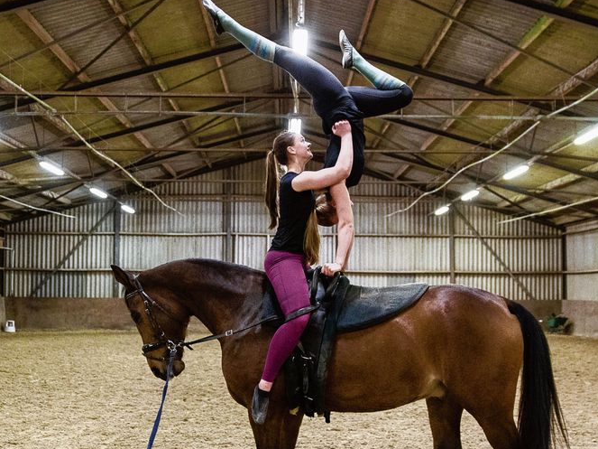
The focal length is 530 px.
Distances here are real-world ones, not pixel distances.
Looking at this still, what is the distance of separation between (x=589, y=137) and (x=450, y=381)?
1023 cm

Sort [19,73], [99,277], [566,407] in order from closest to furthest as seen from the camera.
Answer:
[566,407] → [19,73] → [99,277]

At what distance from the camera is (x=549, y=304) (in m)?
21.4

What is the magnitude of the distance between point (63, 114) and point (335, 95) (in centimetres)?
1054

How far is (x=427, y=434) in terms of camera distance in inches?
234

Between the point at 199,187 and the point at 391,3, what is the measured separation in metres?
13.4

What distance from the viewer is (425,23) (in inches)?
428

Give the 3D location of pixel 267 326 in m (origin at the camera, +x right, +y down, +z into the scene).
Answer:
(-0.19, 0.63, 3.23)

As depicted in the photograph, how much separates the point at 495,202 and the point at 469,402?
20472mm

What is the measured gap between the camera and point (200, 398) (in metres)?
7.87

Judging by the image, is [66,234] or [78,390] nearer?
[78,390]

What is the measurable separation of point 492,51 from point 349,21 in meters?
3.18

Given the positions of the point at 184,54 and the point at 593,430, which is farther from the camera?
the point at 184,54

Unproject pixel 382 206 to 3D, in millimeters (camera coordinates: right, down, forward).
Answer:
(3536, -708, 22353)

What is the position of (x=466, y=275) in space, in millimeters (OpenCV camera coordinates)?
(6987, 2181, 21894)

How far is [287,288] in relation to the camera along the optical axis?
10.0 feet

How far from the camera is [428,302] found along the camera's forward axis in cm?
330

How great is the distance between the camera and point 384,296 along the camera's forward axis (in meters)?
3.31

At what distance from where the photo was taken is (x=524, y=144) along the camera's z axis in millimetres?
15961

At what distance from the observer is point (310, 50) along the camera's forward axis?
13811 millimetres

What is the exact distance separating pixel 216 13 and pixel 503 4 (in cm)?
808

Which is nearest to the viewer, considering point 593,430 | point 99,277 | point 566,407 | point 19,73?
point 593,430

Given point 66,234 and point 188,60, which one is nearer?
point 188,60
